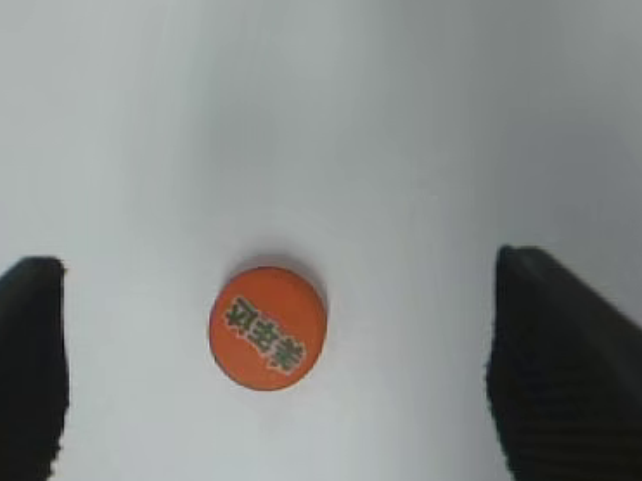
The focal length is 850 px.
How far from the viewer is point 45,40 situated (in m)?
0.212

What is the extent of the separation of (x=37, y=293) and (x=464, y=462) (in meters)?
0.139

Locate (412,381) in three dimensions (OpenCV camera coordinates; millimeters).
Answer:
(22, 34, 215)

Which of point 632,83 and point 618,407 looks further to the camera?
point 632,83

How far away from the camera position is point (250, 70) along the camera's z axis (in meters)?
0.209

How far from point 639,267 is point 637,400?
132mm

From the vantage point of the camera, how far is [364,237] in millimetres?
212

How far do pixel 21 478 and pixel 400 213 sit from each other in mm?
124

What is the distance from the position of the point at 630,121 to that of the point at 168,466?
14.2 cm

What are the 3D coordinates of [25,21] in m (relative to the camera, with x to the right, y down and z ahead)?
(-0.076, -0.056, 0.211)

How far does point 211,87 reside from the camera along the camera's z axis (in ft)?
0.690

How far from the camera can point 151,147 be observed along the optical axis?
213 mm

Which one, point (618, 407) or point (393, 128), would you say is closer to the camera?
point (618, 407)

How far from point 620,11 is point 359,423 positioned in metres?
0.118

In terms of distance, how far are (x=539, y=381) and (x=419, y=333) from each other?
10.9 cm

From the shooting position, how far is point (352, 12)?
0.206 metres

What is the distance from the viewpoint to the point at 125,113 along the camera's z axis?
8.36 inches

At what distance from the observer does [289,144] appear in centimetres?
21.0

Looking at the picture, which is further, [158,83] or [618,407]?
[158,83]

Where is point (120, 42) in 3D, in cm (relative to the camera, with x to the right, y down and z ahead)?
(-5.1, -5.0, 21.0)

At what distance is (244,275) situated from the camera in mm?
204
